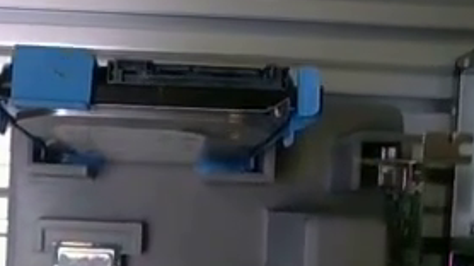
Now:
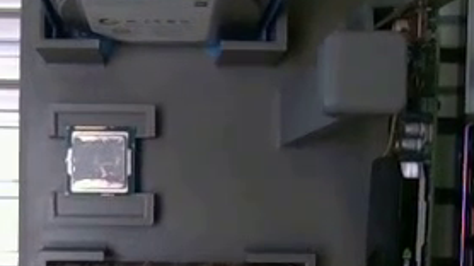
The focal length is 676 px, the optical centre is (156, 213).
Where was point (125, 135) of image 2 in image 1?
[111, 253]
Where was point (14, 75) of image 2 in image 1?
[3, 185]
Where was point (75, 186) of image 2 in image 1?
out of view
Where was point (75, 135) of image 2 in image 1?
[62, 251]
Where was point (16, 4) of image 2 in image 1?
hidden
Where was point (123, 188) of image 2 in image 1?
out of view
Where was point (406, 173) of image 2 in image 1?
out of view
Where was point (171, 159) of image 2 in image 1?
out of view
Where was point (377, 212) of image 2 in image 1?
out of view
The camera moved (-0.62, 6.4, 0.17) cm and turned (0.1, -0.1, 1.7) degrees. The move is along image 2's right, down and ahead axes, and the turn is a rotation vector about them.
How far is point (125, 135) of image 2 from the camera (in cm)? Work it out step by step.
Match in image 1: (111, 253)
Lens distortion: small
With the camera's turn undone = (111, 253) rotated by (-0.1, 0.1, -1.7) degrees = (113, 255)
Shift in y = 255 - 135 = 120 px
Pixels from centre = 255 - 213 = 42 px
Depth = (focal length * move down - pixels from centre * move ahead) / shift = (676 * 6.4 - 42 * 0.17) / 120 = (4326.4 - 7.14) / 120 = 4319.26 / 120 = 36.0 cm
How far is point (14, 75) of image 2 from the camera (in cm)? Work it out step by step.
Match in image 1: (3, 185)
Lens distortion: small
With the camera's turn undone = (3, 185) rotated by (-0.1, 0.1, -1.7) degrees = (4, 191)
Shift in y = 191 - 75 = 116 px
Pixels from centre = 191 - 213 = -22 px
Depth = (focal length * move down - pixels from centre * move ahead) / shift = (676 * 6.4 - (-22) * 0.17) / 116 = (4326.4 - (-3.74)) / 116 = 4330.14 / 116 = 37.3 cm
